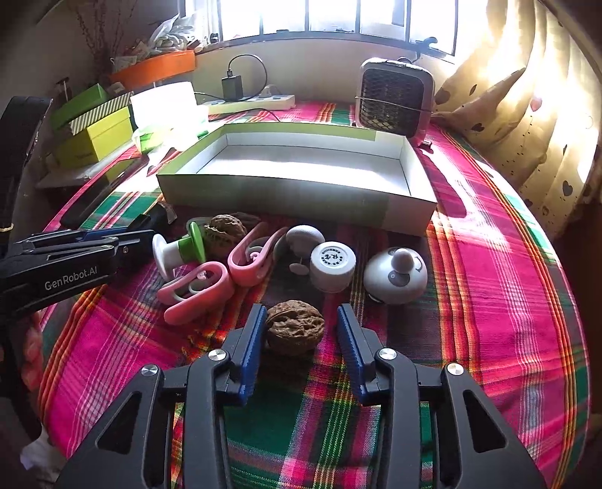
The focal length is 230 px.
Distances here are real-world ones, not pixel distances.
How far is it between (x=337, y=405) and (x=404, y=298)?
67mm

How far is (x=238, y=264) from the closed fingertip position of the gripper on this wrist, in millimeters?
50

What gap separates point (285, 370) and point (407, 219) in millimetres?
134

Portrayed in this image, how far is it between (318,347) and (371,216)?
0.102 m

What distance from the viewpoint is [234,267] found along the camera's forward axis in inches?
5.09

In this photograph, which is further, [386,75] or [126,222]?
[386,75]

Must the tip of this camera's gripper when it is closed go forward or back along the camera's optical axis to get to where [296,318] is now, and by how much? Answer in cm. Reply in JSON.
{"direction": "back", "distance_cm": 2.1}

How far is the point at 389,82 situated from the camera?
9.51 inches

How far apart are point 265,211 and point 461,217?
0.190 m

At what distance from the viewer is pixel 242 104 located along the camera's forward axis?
45.0 centimetres

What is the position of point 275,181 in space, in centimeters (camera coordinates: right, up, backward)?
(-1.6, 5.1, -16.1)

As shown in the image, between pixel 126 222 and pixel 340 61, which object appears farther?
pixel 340 61

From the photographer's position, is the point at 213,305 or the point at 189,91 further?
the point at 189,91

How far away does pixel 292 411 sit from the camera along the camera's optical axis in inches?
3.63

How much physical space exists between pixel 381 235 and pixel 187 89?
1.397ft

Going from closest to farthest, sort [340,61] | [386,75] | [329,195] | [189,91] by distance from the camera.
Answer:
[329,195]
[386,75]
[189,91]
[340,61]

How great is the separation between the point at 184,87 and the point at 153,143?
129 mm

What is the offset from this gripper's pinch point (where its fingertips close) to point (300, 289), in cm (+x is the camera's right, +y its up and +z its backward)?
(0.0, 1.4, -1.1)

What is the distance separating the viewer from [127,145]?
405 mm

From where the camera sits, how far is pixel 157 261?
117mm

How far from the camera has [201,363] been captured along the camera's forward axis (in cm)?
7.1

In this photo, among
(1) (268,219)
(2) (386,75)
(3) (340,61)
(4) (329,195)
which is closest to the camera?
(4) (329,195)

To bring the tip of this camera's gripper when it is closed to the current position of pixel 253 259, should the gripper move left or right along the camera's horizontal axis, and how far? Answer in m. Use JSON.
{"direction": "left", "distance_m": 0.028}

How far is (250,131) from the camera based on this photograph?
0.273 metres

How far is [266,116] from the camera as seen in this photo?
1.333ft

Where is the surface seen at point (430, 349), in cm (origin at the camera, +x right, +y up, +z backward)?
(7.5, -5.5, -10.9)

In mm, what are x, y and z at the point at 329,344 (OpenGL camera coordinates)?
(16, -49, -117)
